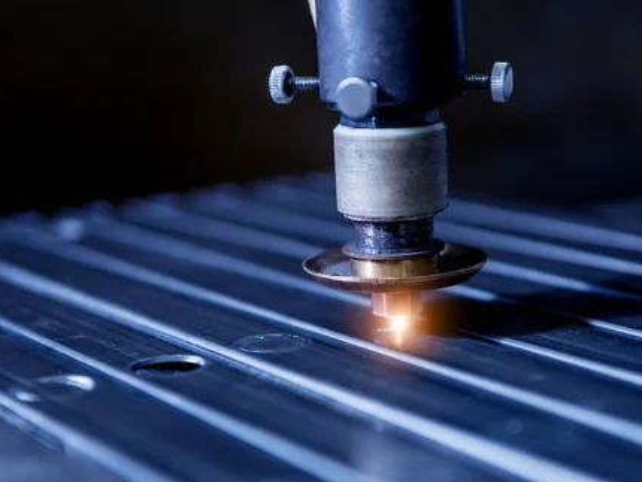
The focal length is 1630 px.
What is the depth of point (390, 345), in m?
0.450
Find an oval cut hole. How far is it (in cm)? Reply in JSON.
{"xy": [167, 364], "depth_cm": 45.2}
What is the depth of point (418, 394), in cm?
41.2
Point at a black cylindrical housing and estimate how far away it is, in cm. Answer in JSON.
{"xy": [391, 239], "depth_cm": 45.2}
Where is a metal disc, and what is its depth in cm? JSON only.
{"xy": [442, 278], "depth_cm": 45.2}
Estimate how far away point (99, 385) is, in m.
0.428
